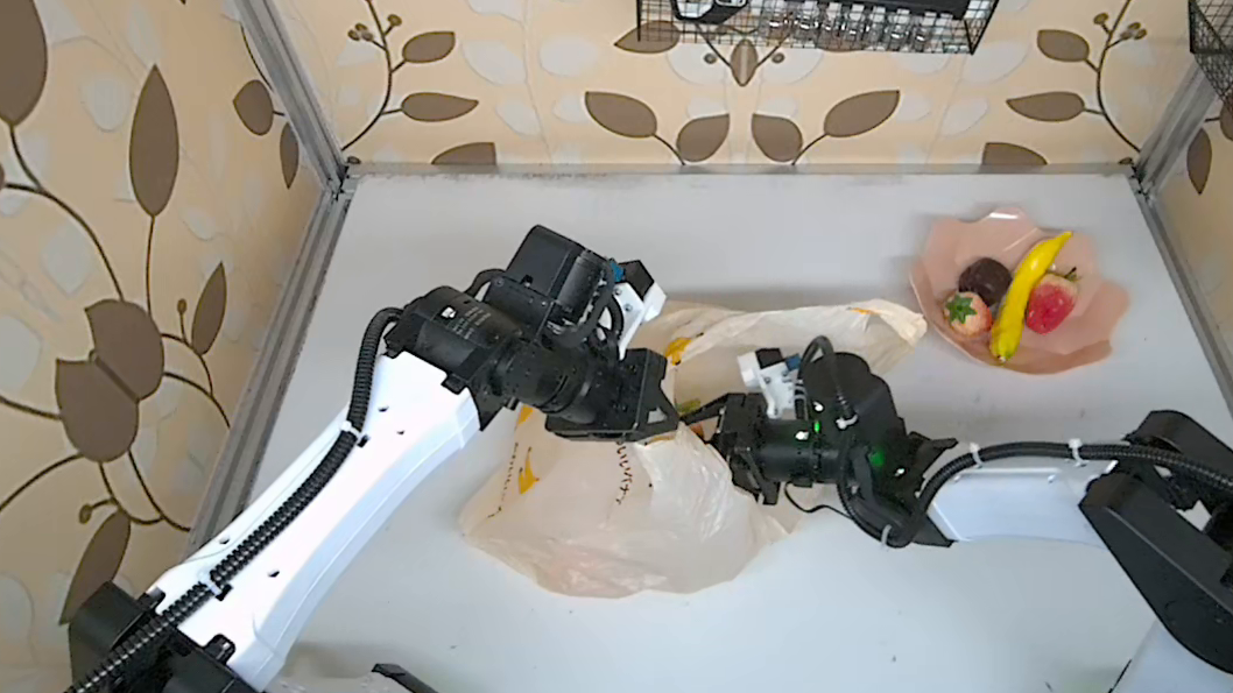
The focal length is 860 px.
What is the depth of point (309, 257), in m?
1.197
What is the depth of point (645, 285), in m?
0.718
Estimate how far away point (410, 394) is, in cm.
49.6
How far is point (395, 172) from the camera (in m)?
1.232
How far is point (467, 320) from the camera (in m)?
0.531
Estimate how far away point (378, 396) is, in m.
0.499
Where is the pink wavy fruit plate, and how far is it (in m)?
(943, 248), 1.094 m
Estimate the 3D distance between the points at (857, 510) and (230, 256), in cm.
77.3
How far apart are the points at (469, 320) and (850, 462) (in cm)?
34.7
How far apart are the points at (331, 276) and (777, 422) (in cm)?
65.0
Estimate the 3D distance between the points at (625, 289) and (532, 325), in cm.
15.6
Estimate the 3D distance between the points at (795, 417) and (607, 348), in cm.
25.5
